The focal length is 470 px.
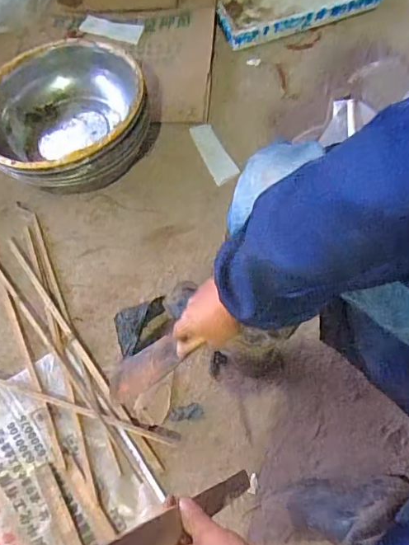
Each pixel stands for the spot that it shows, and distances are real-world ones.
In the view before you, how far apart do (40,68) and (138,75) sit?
29.0cm

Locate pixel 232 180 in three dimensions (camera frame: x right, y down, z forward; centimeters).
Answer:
(6.4, -21.7, 114.0)

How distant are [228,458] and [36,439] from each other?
355mm

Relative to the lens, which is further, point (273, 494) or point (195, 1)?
point (195, 1)

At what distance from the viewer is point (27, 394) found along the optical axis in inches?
34.60

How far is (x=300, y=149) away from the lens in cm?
52.4

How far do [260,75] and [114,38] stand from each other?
0.438m

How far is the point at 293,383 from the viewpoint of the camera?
91.0 cm

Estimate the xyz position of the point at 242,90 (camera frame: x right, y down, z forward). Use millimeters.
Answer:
(95, -468, 1259)

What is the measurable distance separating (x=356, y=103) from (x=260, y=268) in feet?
1.219

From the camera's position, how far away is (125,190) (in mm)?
1124

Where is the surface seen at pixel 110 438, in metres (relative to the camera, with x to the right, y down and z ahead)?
(-0.173, 0.306, 0.848)

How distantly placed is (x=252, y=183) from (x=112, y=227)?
23.94 inches

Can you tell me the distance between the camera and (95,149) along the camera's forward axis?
93.9 cm

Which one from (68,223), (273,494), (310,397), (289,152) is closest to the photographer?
(289,152)

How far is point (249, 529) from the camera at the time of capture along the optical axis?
791 mm

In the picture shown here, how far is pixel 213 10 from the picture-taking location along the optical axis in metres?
1.331

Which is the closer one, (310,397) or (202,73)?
(310,397)

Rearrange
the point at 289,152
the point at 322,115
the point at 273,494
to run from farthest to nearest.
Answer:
1. the point at 322,115
2. the point at 273,494
3. the point at 289,152

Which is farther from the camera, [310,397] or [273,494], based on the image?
[310,397]

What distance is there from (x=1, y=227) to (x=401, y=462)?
0.959 m

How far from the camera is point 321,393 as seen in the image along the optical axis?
0.905 m

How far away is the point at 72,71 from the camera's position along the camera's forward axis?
3.722 feet
